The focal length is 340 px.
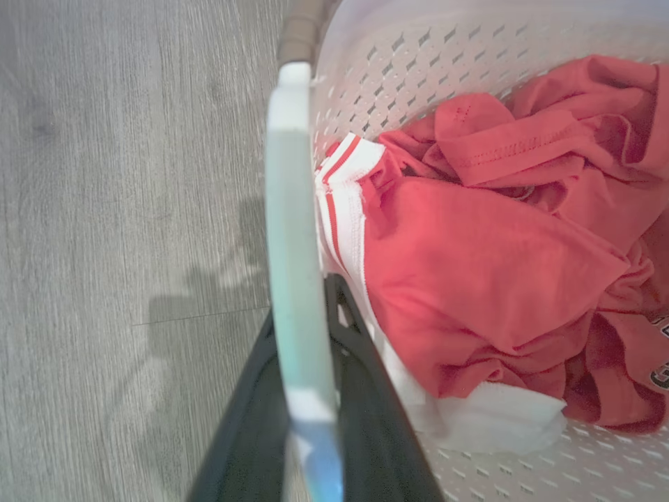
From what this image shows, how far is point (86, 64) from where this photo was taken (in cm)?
26.2

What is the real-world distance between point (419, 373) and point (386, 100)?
5.22 inches

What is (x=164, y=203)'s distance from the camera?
263 mm

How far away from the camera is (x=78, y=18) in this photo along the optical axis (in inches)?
10.36

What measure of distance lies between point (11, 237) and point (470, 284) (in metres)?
0.324

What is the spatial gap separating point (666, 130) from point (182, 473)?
1.201ft

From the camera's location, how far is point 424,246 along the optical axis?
16.7cm

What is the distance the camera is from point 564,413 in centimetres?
18.5

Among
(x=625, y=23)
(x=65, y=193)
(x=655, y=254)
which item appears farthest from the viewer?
(x=65, y=193)

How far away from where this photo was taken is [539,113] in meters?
0.164

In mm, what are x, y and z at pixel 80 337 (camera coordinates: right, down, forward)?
(-191, 66, 250)

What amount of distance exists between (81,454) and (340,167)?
28.2 cm

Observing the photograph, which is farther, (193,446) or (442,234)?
(193,446)

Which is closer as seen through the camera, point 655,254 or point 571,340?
point 571,340

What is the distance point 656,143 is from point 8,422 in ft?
1.456

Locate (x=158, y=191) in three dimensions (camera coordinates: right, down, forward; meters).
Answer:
(-0.138, -0.047, 0.263)

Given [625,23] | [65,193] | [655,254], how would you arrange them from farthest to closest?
1. [65,193]
2. [655,254]
3. [625,23]

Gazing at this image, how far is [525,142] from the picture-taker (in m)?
0.162

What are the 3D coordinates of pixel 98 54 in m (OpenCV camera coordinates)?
(-0.194, -0.162, 0.264)

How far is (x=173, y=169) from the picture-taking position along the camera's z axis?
26.5 cm

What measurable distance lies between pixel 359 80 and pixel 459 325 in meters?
0.124

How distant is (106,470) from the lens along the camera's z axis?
0.811ft

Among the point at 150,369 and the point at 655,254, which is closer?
the point at 655,254
